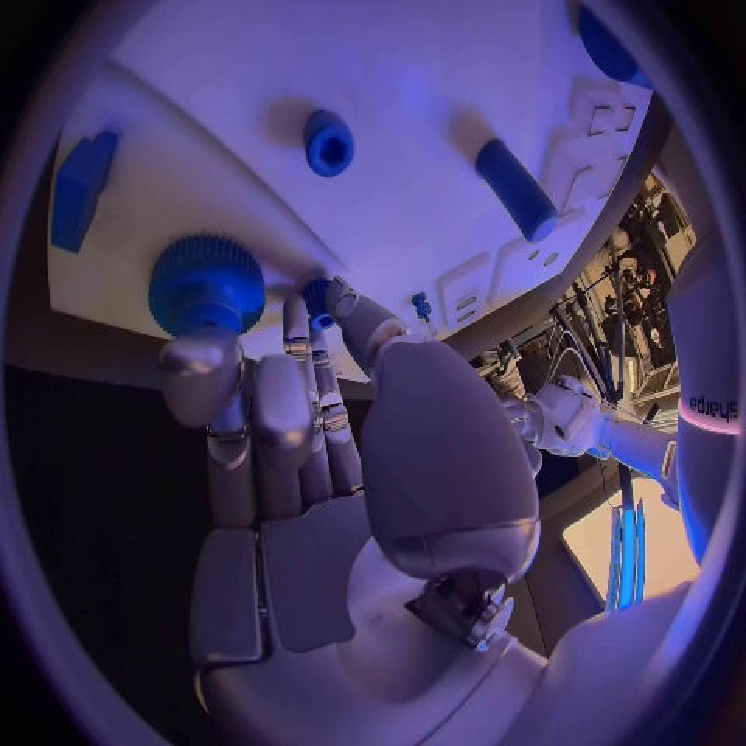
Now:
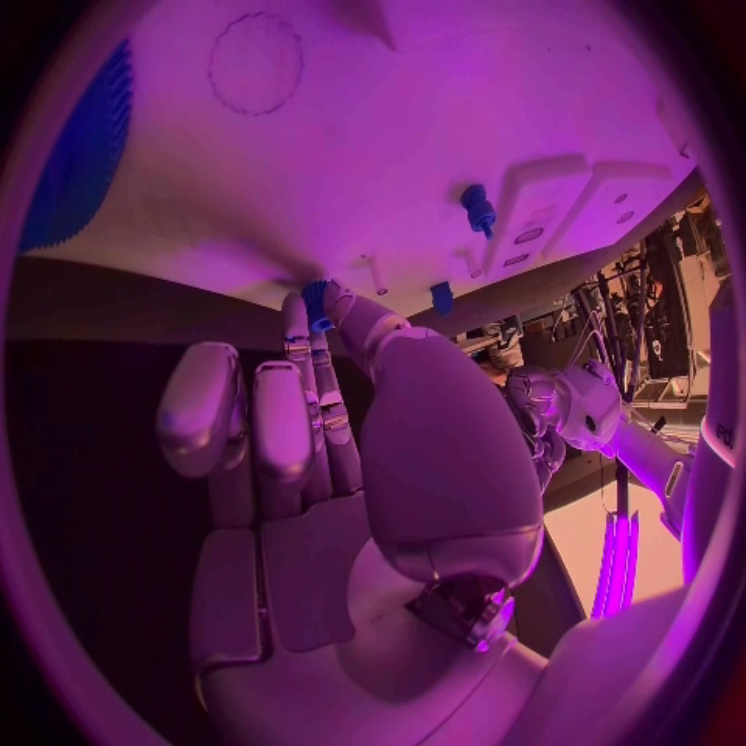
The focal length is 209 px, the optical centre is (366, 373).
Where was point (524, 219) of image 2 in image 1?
[457, 297]
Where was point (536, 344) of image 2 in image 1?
[533, 364]
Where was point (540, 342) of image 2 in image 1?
[536, 362]
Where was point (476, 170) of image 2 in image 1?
[414, 287]
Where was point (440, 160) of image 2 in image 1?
[392, 291]
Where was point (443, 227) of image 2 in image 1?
[404, 315]
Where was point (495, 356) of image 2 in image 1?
[496, 383]
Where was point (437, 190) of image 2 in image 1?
[394, 302]
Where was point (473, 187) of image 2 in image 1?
[416, 294]
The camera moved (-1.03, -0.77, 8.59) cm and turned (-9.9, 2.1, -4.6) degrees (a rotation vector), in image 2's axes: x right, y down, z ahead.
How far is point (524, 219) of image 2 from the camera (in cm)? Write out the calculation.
Match in image 1: (457, 297)
Lens distortion: too large to triangulate
Estimated depth ≈ 9.5 cm
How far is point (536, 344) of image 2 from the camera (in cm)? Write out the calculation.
Match in image 1: (533, 364)
Lens distortion: too large to triangulate
Estimated depth ≈ 110.2 cm
